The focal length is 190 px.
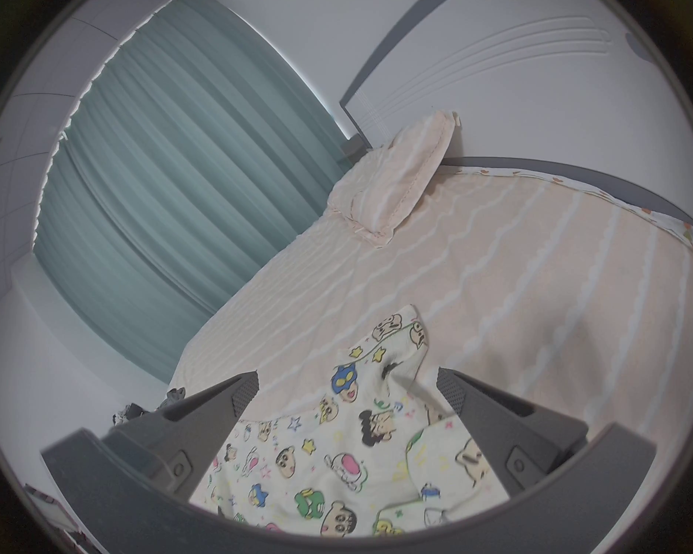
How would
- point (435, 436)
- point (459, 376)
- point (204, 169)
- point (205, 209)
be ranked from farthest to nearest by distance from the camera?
point (205, 209) → point (204, 169) → point (435, 436) → point (459, 376)

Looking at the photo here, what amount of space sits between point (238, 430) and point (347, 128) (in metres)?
1.497

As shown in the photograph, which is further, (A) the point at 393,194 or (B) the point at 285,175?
(B) the point at 285,175

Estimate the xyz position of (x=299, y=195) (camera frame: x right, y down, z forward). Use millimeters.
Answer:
(-334, -577, 1279)

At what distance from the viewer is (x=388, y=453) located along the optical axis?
161 mm

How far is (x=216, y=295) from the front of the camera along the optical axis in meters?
1.407

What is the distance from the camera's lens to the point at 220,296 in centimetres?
142.3

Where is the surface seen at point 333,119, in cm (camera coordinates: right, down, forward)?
(-8.8, -109.5, 110.4)

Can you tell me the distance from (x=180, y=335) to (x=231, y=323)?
135.0cm

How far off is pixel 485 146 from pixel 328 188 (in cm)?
113.1

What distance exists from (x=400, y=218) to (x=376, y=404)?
40.8cm

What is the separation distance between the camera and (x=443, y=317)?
9.60 inches

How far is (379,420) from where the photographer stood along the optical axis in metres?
0.194

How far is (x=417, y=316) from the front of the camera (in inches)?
10.58

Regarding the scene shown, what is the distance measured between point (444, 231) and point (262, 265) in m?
1.360

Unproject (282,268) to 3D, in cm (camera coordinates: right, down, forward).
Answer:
(-29.0, -4.0, 84.7)

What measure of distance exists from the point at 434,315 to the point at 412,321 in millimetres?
35

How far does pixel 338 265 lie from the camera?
1.714 feet

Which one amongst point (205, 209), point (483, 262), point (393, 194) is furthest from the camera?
point (205, 209)

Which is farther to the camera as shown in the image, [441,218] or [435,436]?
[441,218]

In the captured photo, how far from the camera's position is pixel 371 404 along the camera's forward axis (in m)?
0.209

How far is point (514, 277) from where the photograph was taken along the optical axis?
205mm
